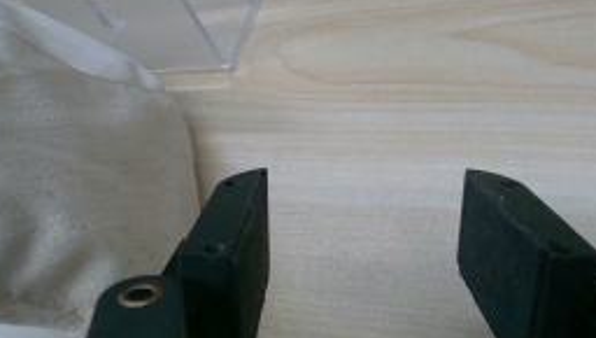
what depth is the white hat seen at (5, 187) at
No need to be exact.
10 cm.
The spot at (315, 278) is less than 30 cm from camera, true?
Yes.
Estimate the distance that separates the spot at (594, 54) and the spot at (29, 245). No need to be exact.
16 cm.
